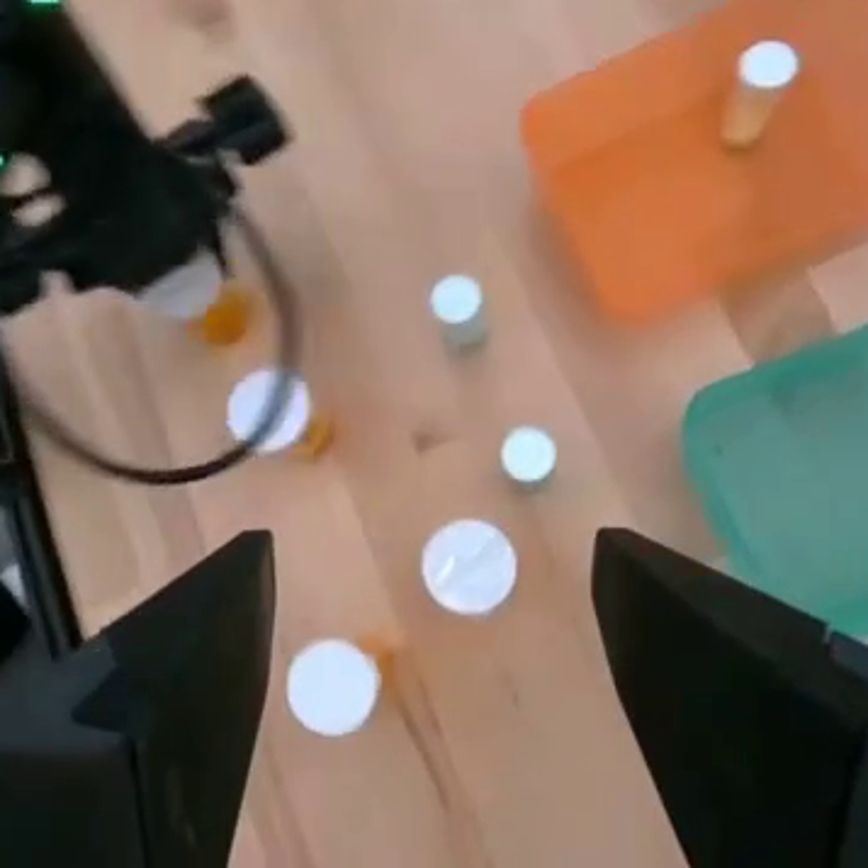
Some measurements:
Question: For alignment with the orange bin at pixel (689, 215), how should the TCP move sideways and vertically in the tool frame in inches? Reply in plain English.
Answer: 7.0 inches to the right and 0.5 inches up in the gripper's frame.

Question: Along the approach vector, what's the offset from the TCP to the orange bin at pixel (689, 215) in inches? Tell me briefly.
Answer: 14.7 inches in the pointing direction.

